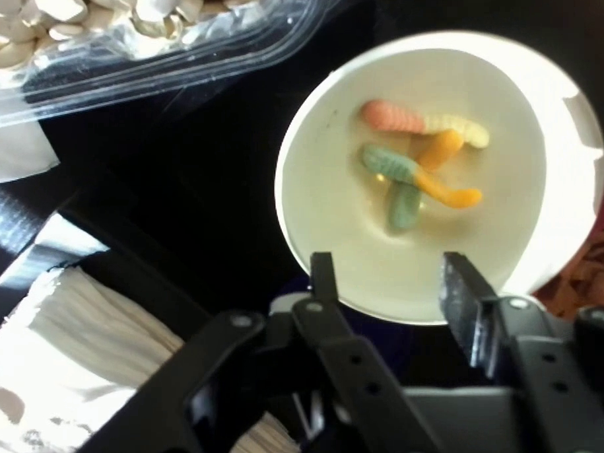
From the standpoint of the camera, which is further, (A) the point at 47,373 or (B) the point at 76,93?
(A) the point at 47,373

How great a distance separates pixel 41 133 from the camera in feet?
0.809

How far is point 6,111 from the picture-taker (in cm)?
16.7

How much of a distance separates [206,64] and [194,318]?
0.470 ft

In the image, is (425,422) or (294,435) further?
(294,435)

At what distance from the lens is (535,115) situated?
17.3cm

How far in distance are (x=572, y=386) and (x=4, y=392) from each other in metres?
0.233

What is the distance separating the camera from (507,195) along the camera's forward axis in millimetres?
204

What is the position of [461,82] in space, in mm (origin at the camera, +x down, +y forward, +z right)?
(-53, 178, 59)

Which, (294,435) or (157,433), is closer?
(157,433)

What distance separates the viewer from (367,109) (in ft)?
0.659

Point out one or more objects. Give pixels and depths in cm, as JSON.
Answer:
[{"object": "bowl", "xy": [332, 217], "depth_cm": 20.0}]

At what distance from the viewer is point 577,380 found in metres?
0.090

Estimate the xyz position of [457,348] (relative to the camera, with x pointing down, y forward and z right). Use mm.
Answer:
(72, 286, 92)

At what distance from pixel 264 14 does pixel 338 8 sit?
65 mm

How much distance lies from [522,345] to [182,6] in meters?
0.143

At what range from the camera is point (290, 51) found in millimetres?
152

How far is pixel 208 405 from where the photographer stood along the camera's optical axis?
9.5 cm
